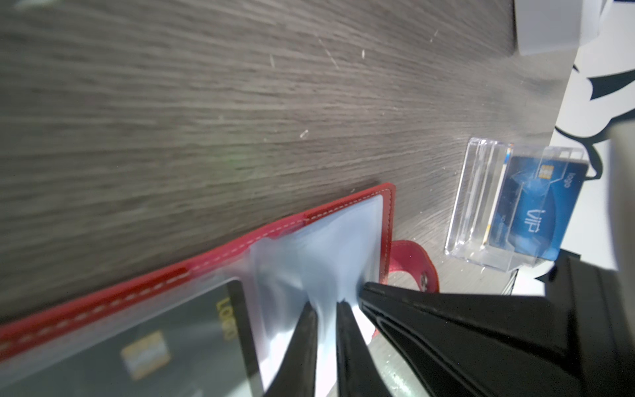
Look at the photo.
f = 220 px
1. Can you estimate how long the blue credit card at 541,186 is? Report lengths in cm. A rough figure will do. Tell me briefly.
Estimated 8 centimeters.
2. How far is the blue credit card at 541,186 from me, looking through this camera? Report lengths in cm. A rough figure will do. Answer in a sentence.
The blue credit card at 541,186 sits about 19 centimeters away.
